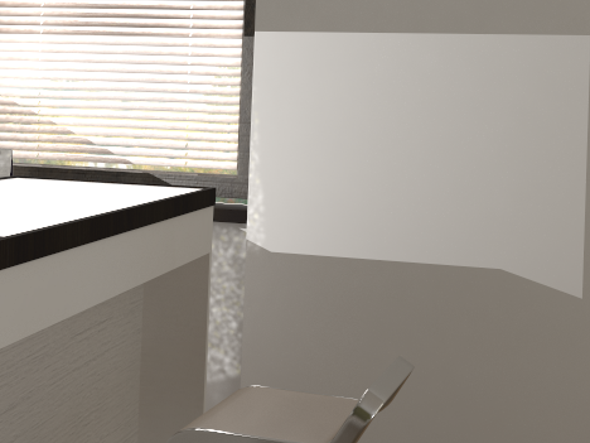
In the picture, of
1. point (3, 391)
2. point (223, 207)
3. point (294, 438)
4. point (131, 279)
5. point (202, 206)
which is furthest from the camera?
point (223, 207)

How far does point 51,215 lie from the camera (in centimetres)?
239

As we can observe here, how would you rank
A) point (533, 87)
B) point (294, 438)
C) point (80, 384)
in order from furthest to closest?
point (533, 87), point (80, 384), point (294, 438)

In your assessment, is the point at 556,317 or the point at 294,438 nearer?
the point at 294,438

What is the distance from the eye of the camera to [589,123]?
3664 mm

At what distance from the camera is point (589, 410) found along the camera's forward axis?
12.3 feet

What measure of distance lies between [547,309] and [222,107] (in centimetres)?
137

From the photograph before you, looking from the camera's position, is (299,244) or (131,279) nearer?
(131,279)

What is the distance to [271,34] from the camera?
3.82 metres

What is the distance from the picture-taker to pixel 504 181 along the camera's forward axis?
12.2 ft

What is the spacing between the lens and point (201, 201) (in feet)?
10.5

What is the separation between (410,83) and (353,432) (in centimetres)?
184

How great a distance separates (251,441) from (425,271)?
1.70 metres

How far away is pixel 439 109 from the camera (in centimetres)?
374

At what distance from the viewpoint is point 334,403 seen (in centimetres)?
250

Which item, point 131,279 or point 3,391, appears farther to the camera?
point 131,279

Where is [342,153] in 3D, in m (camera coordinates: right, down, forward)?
(0.16, -0.23, 3.81)

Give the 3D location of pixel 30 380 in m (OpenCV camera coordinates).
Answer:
(-0.62, 0.37, 2.60)

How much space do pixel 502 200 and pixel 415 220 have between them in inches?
11.3

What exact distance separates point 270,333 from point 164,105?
0.98 meters

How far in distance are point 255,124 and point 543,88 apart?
3.14 ft

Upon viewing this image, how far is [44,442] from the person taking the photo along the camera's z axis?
8.92 feet

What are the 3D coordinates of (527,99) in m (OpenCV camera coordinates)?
(0.75, -0.40, 3.69)
